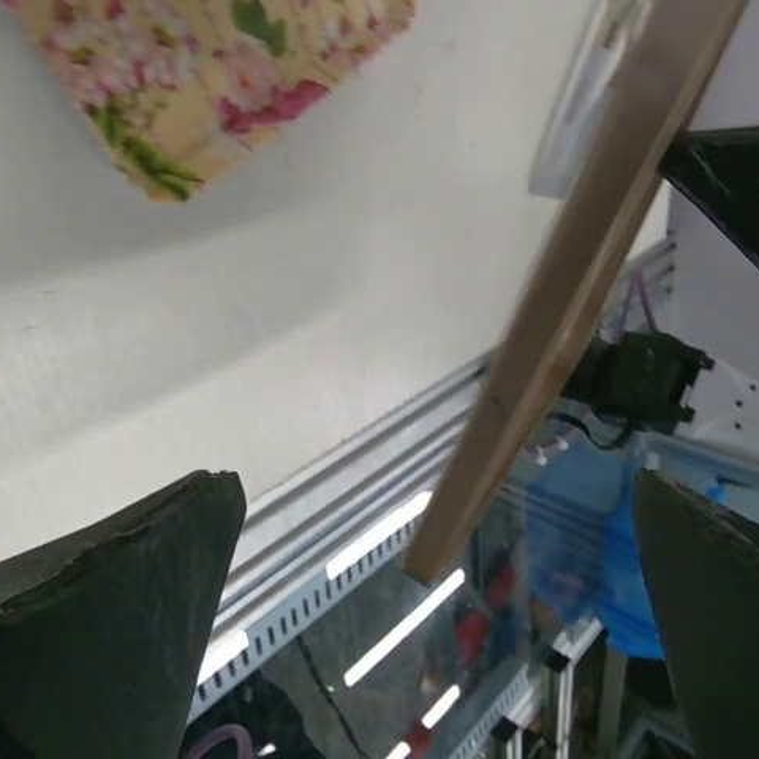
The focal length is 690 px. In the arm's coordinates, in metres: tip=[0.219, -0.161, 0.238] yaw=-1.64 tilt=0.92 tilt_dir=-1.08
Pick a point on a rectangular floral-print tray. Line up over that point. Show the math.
Rectangular floral-print tray: at (187, 75)
Going straight down, the gripper lands at: (26, 274)
Offset right in the image ≈ 0.087 m
Offset up in the image ≈ 0.076 m
Image right, in the arm's axes = (cos(yaw), sin(yaw)) = (cos(-1.64), sin(-1.64)) = (-0.069, -0.998)
Image up, in the arm's axes = (-sin(yaw), cos(yaw)) = (0.998, -0.069)
Move = offset right * image right + offset up * image up = 0.087 * (-0.069, -0.998) + 0.076 * (0.998, -0.069) = (0.070, -0.092) m
Goal = tip + move = (0.219, -0.161) + (0.070, -0.092) = (0.289, -0.253) m
Distance to move = sqrt(0.070^2 + (-0.092)^2) = 0.116 m
Lined up before moving (within 0.02 m)? 0.116 >= 0.02, so no
